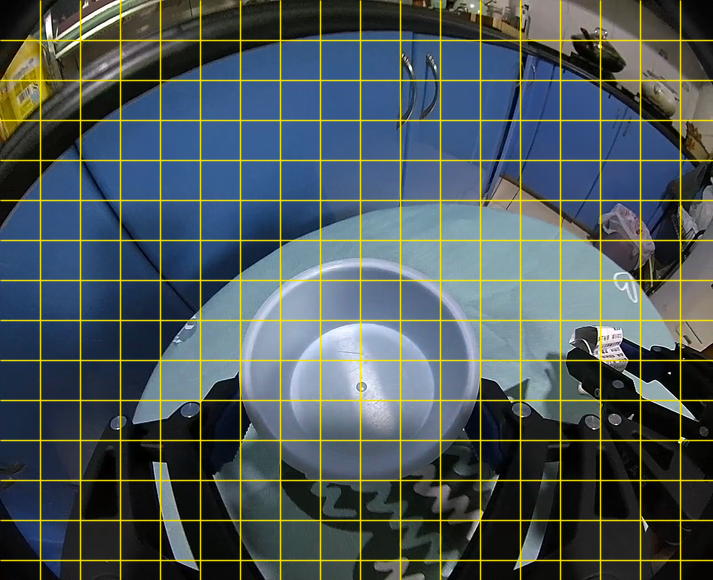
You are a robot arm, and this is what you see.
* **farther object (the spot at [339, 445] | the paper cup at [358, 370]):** The paper cup at [358, 370].
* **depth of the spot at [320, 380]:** 118 millimeters.
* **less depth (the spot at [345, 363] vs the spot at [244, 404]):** The spot at [244, 404].
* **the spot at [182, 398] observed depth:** 149 millimeters.
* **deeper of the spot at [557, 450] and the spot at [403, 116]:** The spot at [403, 116].
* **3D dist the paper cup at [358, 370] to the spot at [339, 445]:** 35 millimeters.
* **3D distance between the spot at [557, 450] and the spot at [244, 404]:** 102 millimeters.
